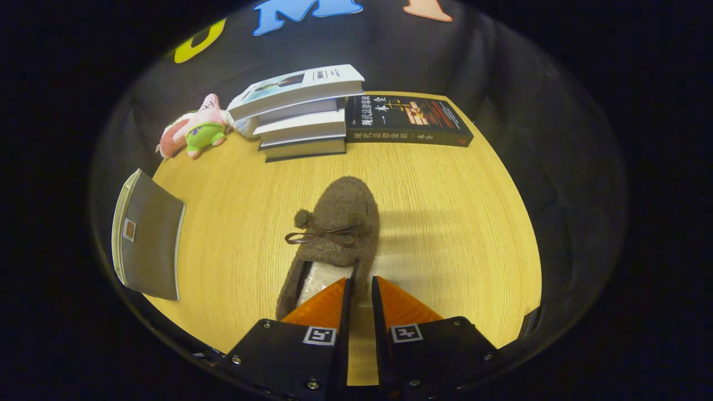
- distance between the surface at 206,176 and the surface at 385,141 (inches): 17
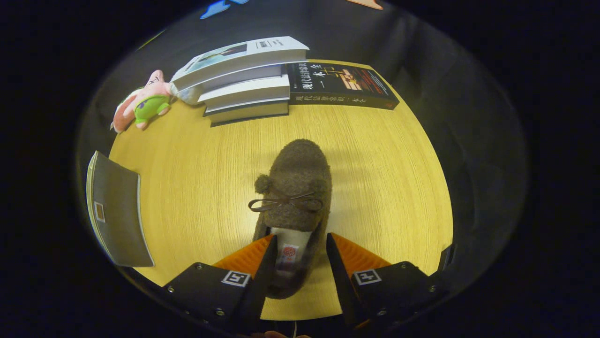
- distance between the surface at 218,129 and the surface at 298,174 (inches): 9
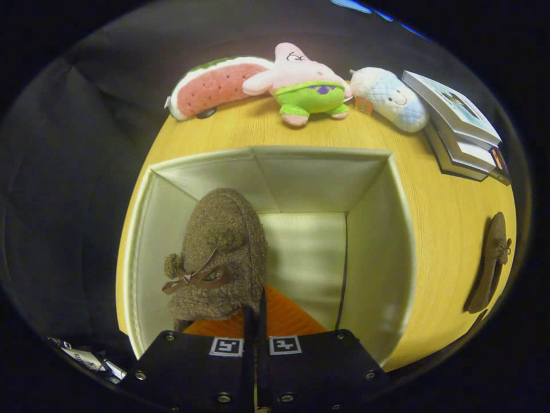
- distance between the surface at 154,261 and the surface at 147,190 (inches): 3
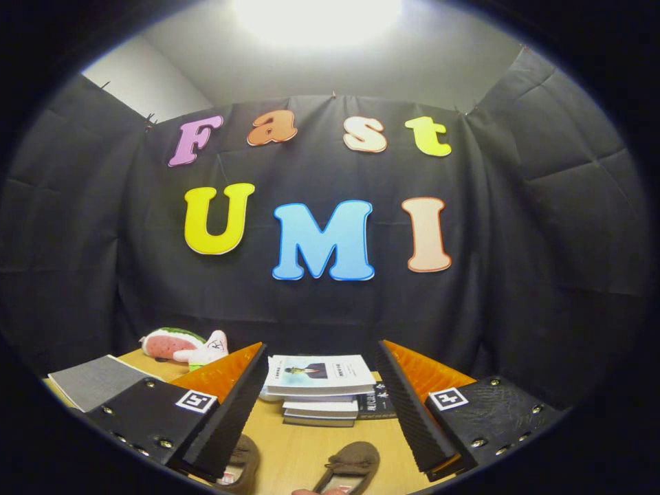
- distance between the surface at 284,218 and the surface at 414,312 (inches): 24
